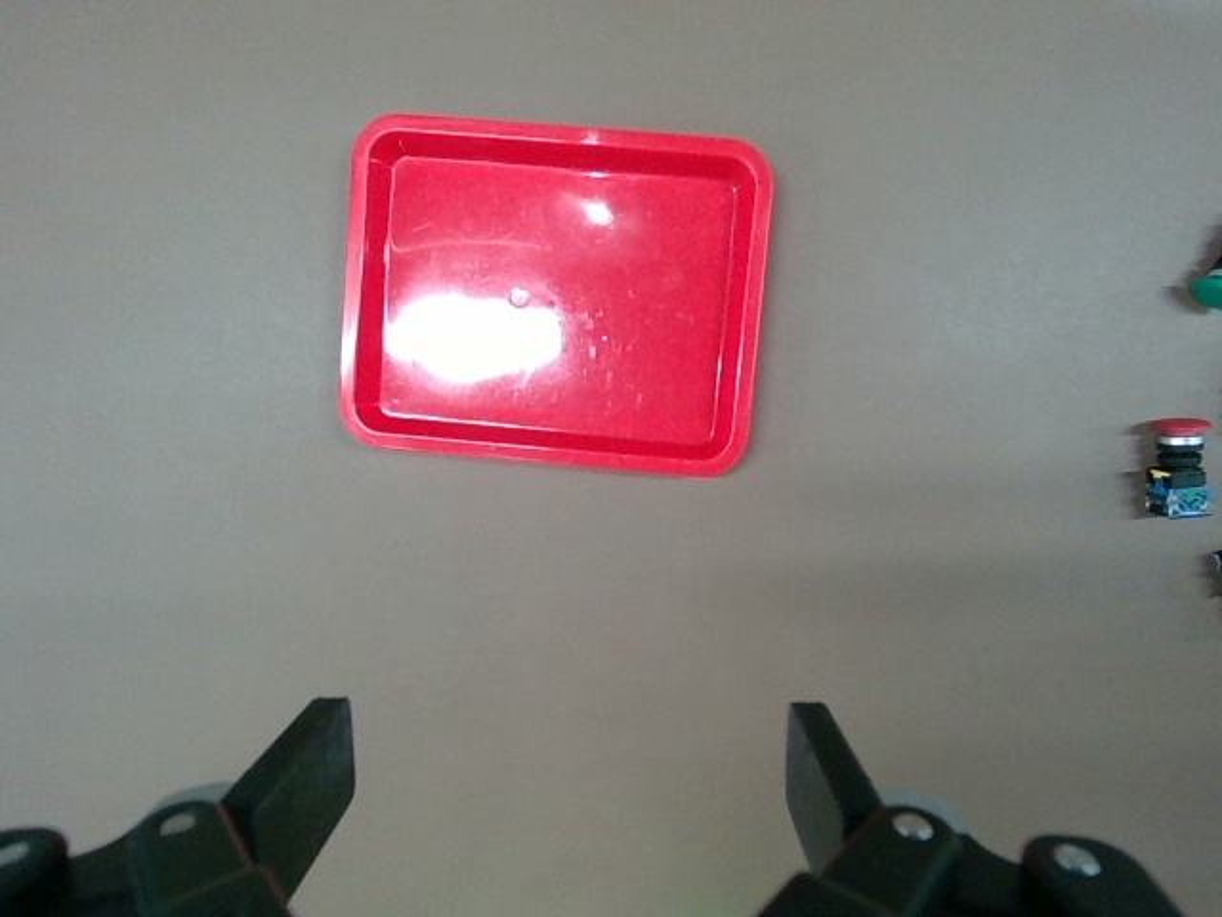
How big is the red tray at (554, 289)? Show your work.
Physical size ≈ 33.1 cm
Edges: (347, 280), (760, 311)
Size in the image = sqrt((760 - 347)^2 + (311 - 280)^2) = 414 px
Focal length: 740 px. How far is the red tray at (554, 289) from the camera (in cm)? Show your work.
Distance from the camera = focal length * physical size / size in the image = 740 * 33.1 / 414 = 59.2 cm
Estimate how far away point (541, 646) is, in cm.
64.5
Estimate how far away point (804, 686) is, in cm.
64.2
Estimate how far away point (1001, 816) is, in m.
0.65
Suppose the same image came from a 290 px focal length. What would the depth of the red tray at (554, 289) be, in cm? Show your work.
Distance from the camera = focal length * physical size / size in the image = 290 * 33.1 / 414 = 23.2 cm
